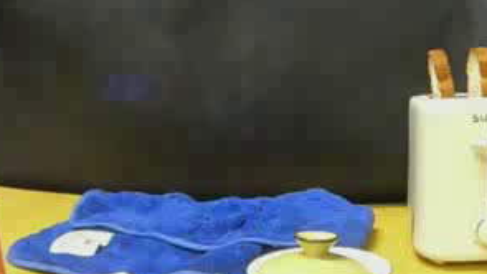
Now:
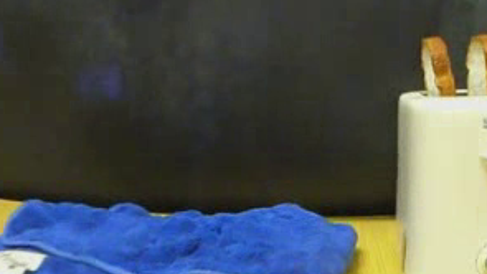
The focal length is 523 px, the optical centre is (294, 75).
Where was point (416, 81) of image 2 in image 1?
[423, 86]
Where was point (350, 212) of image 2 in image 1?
[369, 200]
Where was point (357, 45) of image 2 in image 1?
[373, 56]
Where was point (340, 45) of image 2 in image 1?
[360, 55]
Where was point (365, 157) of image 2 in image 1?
[380, 152]
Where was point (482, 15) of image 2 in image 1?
[482, 30]
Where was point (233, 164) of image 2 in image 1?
[268, 157]
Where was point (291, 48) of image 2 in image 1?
[318, 58]
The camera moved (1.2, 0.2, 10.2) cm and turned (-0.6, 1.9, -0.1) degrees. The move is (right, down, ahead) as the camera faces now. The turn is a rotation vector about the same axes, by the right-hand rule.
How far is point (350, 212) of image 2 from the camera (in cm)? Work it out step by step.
In image 1: (369, 200)
Lens distortion: too large to triangulate
Depth by eye ≈ 61.4 cm
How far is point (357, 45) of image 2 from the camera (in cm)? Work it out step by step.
In image 1: (373, 56)
Lens distortion: small
Corrected for the turn = (373, 56) rotated by (0.6, -1.9, 0.1) degrees = (355, 51)
Shift in y = 51 - 45 = 6 px, too small to triangulate
Depth by eye ≈ 57.5 cm
